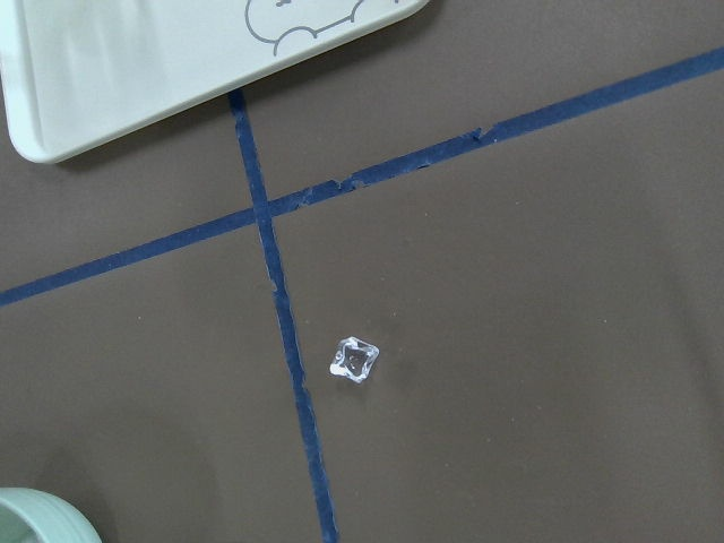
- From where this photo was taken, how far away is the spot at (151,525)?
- 32.2 cm
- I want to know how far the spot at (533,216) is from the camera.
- 26.5 cm
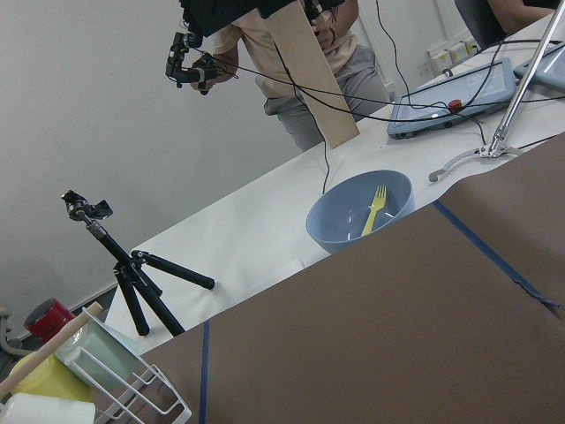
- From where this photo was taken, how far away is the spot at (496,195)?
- 55.1 cm
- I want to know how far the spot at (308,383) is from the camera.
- 46.6 cm
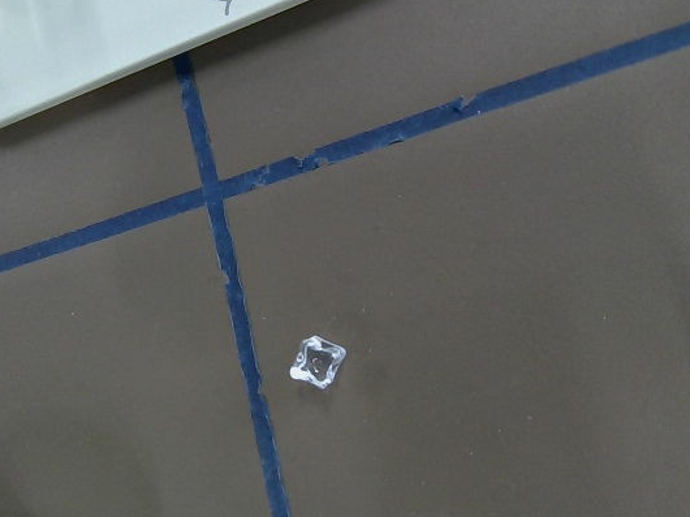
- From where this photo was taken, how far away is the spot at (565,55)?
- 26.8 cm
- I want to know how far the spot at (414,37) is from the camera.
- 28.7 cm
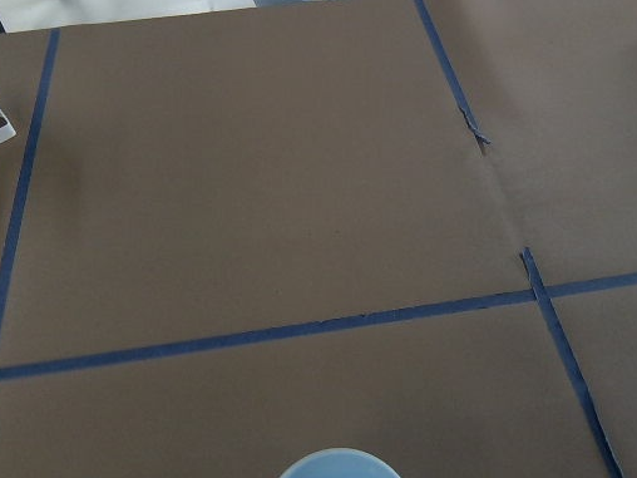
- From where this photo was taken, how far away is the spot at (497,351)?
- 40.8 cm
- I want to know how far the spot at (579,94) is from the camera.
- 55.2 cm
